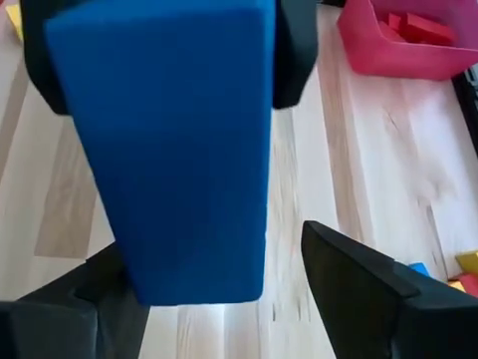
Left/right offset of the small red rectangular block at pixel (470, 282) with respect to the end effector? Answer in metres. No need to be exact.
Maybe 0.29 m right.
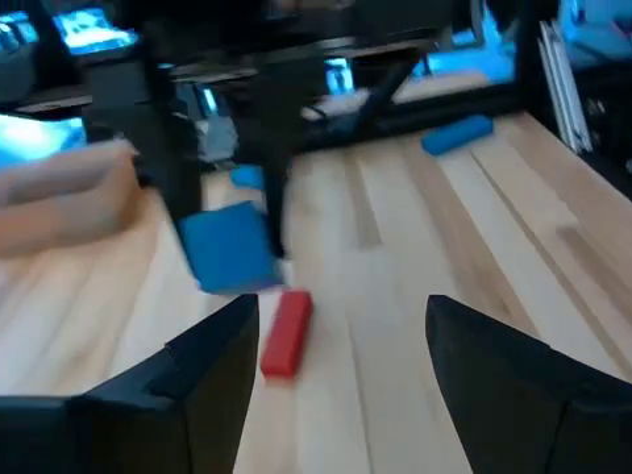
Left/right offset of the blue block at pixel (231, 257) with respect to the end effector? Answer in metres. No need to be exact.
Maybe 0.04 m left.
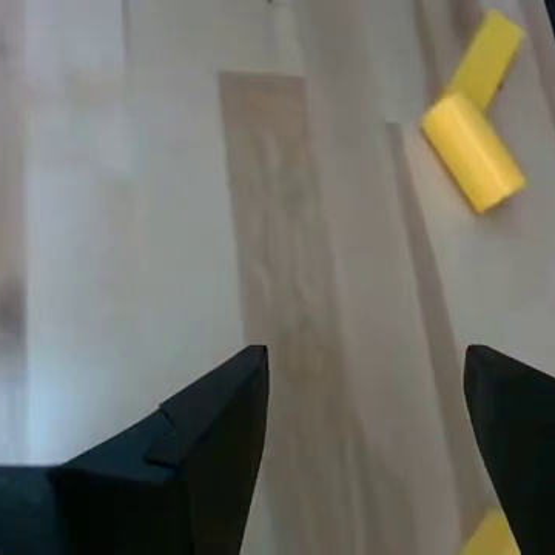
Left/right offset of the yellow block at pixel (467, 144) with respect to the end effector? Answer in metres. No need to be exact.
Maybe 0.07 m right.
